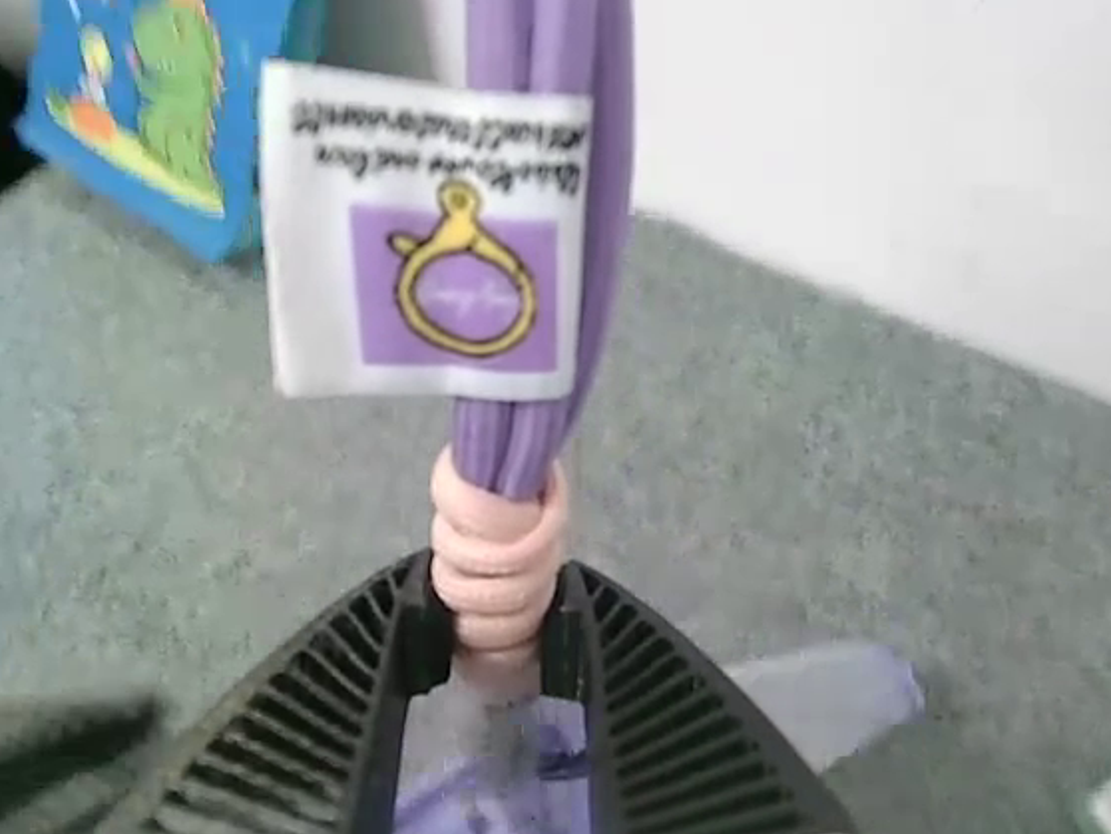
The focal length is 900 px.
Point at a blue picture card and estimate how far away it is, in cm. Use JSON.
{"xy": [172, 80], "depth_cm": 50.0}
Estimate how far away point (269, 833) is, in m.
0.079
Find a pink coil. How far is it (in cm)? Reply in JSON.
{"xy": [494, 538], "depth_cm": 10.3}
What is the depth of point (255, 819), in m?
0.081
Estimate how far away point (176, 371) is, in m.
0.481
